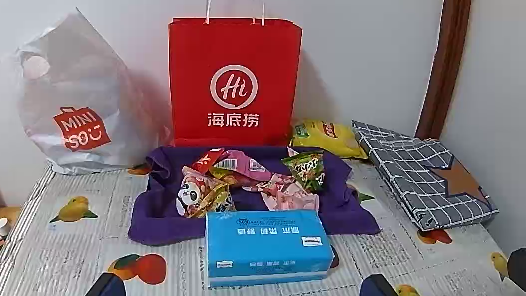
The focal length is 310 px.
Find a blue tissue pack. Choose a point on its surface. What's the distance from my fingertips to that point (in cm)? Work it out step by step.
Where the fingertips would meet: at (241, 271), depth: about 13.1 cm
Blue tissue pack: at (267, 249), depth: about 36.0 cm
Ahead = object depth - fingertip depth = 36.0 - 13.1 = 22.9 cm
Right of the fingertips: about 3.1 cm
Down from the fingertips: about 3.5 cm
Distance = sqrt(ahead^2 + right^2 + down^2) = sqrt(22.9^2 + 3.1^2 + 3.5^2) = 23.4 cm
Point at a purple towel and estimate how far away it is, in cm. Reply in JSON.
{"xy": [158, 220], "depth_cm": 41.8}
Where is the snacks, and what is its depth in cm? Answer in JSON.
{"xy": [247, 179], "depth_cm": 51.6}
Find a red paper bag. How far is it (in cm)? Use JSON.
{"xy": [235, 82], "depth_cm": 52.3}
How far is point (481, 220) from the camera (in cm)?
49.7
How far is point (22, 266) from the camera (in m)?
0.36
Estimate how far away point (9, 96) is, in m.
0.56
